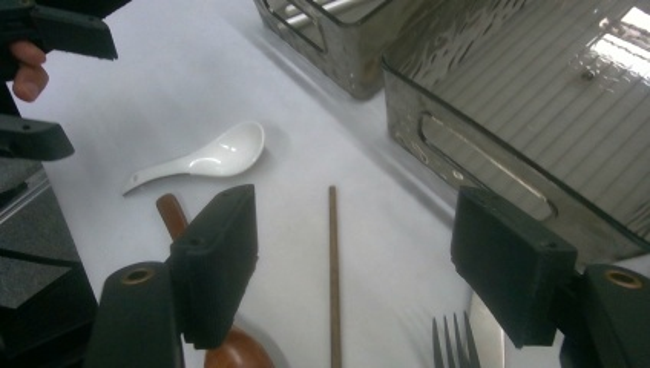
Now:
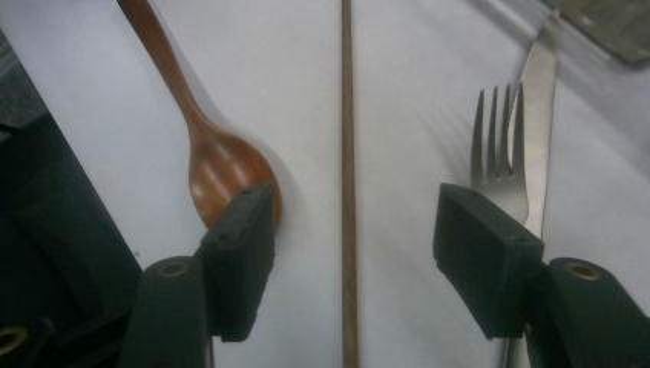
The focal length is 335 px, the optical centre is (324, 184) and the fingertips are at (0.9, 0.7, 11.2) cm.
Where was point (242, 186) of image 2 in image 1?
out of view
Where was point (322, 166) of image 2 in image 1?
[314, 357]
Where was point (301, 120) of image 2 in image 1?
[297, 313]
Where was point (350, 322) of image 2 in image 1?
out of view
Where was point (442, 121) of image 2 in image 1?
[413, 318]
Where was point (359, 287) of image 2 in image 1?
out of view
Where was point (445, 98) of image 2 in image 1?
[415, 297]
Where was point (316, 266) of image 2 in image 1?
out of view
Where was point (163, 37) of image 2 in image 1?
[183, 220]
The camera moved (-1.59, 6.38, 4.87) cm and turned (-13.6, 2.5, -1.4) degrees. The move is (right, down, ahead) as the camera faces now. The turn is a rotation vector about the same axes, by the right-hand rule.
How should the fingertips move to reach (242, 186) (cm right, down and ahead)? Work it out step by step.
Match in image 1: out of view, so can't triangulate
Estimated depth ≈ 15.5 cm
Right of the camera = (x − centre x) × depth ÷ focal length = (242 − 324) × 15.5 ÷ 335 = -3.8 cm
Down from the camera = (y − centre y) × depth ÷ focal length = (186 − 184) × 15.5 ÷ 335 = 0.1 cm
Offset = (right, down, depth) − fingertips = (-3.8, 0.1, 15.5) − (0.9, 0.7, 11.2) = (-4.7, -0.6, 4.3) cm
Between the fingers? no
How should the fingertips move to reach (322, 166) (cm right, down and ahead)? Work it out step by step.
Match in image 1: (314, 357)
Lens distortion: small
Corrected for the turn = (314, 357) rotated by (13.6, -2.5, 1.4) degrees = (298, 266)
Disparity in y = 266 − 166 = 100 px
Pixels from centre = 266 − 184 = 82 px
Depth = (focal length × move down − pixels from centre × move ahead) ÷ disparity = (335 × 6.38 − 82 × 4.87) ÷ 100 = (2137.3 − 399.34) ÷ 100 = 1737.96 ÷ 100 = 17.4 cm
Right of the camera = (x − centre x) × depth ÷ focal length = (322 − 324) × 17.4 ÷ 335 = -0.1 cm
Down from the camera = (y − centre y) × depth ÷ focal length = (166 − 184) × 17.4 ÷ 335 = -0.9 cm
Offset = (right, down, depth) − fingertips = (-0.1, -0.9, 17.4) − (0.9, 0.7, 11.2) = (-1.0, -1.6, 6.2) cm
Between the fingers? no
